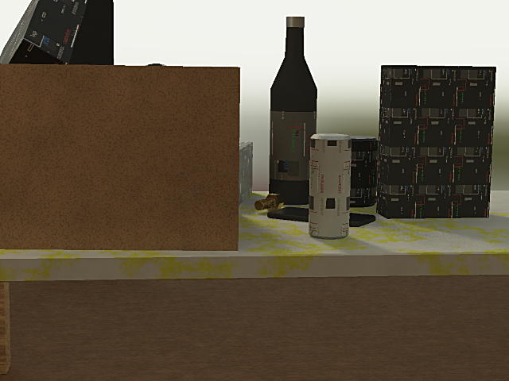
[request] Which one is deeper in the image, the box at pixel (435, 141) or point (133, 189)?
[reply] box at pixel (435, 141)
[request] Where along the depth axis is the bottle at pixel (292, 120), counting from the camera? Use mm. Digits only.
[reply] 1450
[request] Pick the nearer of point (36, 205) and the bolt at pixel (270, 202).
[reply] point (36, 205)
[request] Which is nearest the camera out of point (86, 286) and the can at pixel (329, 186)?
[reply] can at pixel (329, 186)
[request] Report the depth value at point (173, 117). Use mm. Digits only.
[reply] 1074
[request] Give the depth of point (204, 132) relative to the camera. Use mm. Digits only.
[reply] 1078
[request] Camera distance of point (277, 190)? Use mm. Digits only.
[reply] 1474
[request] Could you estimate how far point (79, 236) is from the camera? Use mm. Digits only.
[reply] 1089
